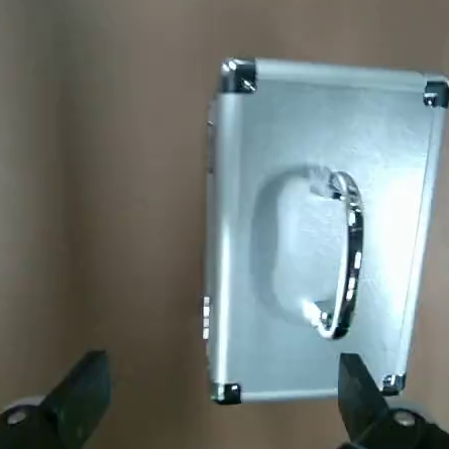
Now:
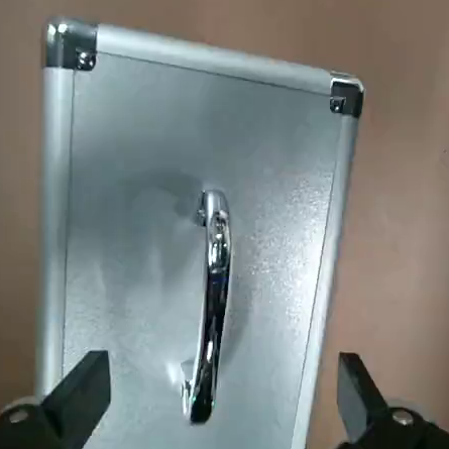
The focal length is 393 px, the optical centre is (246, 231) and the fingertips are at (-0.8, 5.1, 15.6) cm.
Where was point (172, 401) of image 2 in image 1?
[307, 330]
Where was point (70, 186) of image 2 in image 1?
[238, 176]
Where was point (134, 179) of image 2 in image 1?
[281, 168]
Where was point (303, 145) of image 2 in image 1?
[402, 134]
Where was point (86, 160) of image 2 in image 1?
[249, 157]
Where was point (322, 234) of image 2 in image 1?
[418, 205]
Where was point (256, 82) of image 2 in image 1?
[368, 89]
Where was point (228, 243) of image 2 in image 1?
[361, 209]
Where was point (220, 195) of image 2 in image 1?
[346, 175]
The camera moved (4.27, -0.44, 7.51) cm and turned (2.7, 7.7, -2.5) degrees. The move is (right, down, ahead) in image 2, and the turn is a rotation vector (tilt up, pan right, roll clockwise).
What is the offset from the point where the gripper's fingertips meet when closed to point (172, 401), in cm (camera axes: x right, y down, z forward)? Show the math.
Same point in image 1: (307, 330)
Lens distortion: small
With the camera's turn undone = (307, 330) rotated by (-2.7, -7.7, 2.5) degrees = (249, 350)
Parallax in x = 249 - 172 = 77 px
Pixels from centre = 249 - 246 = 3 px
Depth = (focal length · move right - pixels from centre · move ahead) / parallax = (393 · 4.27 - 3 · 7.51) / 77 = (1678.11 - 22.53) / 77 = 1655.58 / 77 = 21.5 cm
Right of the camera = (x - centre x) · depth / focal length = (172 - 246) · 21.5 / 393 = -4.0 cm
Down from the camera = (y - centre y) · depth / focal length = (401 - 231) · 21.5 / 393 = 9.3 cm
Offset = (right, down, depth) - fingertips = (-4.0, 9.3, 21.5) - (-0.8, 5.1, 15.6) = (-3.2, 4.2, 5.9) cm
Would closing now pinch that exact spot? no
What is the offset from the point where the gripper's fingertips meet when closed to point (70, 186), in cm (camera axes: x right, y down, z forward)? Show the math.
Same point in image 1: (238, 176)
Lens distortion: small
With the camera's turn undone = (238, 176) rotated by (-2.7, -7.7, 2.5) degrees = (187, 193)
Parallax in x = 187 - 70 = 117 px
Pixels from centre = 187 - 246 = -59 px
Depth = (focal length · move right - pixels from centre · move ahead) / parallax = (393 · 4.27 - (-59) · 7.51) / 117 = (1678.11 - (-443.09)) / 117 = 2121.2 / 117 = 18.1 cm
Right of the camera = (x - centre x) · depth / focal length = (70 - 246) · 18.1 / 393 = -8.1 cm
Down from the camera = (y - centre y) · depth / focal length = (186 - 231) · 18.1 / 393 = -2.1 cm
Offset = (right, down, depth) - fingertips = (-8.1, -2.1, 18.1) - (-0.8, 5.1, 15.6) = (-7.3, -7.2, 2.5) cm
Would closing now pinch that exact spot? no
